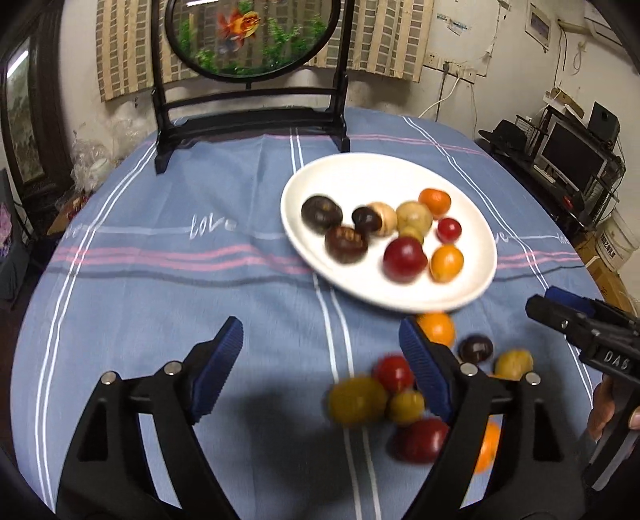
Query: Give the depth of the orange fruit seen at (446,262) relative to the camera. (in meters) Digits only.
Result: 0.213
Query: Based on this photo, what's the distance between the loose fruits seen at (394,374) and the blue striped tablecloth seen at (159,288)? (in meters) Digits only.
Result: 0.215
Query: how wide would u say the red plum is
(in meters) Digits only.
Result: 0.044
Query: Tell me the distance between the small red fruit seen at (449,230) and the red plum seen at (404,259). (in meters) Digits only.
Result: 0.096
